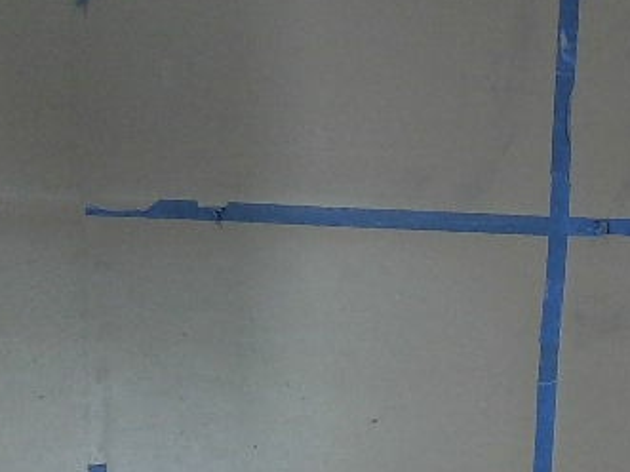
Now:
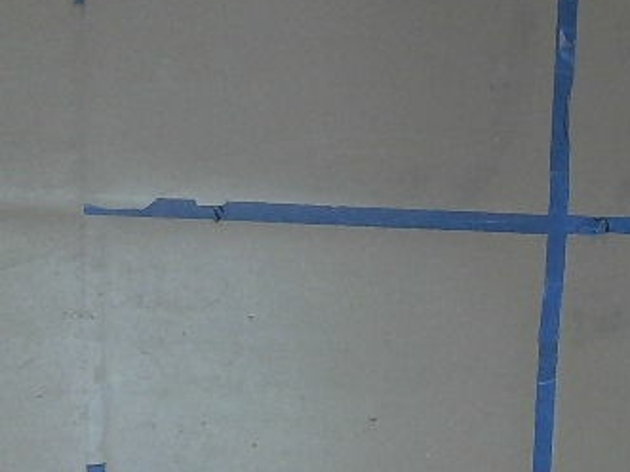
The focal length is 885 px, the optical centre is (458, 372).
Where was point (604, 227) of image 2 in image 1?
[605, 229]
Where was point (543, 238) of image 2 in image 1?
[544, 240]
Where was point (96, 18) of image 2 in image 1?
[97, 19]
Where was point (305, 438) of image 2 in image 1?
[306, 439]
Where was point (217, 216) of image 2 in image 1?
[219, 217]
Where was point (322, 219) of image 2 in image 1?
[323, 221]
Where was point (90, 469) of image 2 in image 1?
[91, 469]
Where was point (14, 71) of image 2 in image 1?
[16, 72]
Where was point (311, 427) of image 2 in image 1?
[312, 428]
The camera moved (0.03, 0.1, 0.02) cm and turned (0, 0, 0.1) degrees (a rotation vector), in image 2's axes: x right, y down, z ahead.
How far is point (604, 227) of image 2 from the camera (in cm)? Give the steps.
Same point in image 1: (605, 229)
Lens distortion: small
Corrected for the turn = (605, 229) rotated by (0, 0, -0.1) degrees = (605, 229)
Parallax in y = 229 - 227 = 2 px, too small to triangulate
Depth by eye ≈ 45.9 cm
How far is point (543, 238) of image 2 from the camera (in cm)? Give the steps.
Same point in image 1: (544, 240)
Lens distortion: small
Corrected for the turn = (544, 240) rotated by (0, 0, -0.1) degrees = (544, 240)
Parallax in y = 240 - 238 = 2 px, too small to triangulate
Depth by eye ≈ 46.1 cm
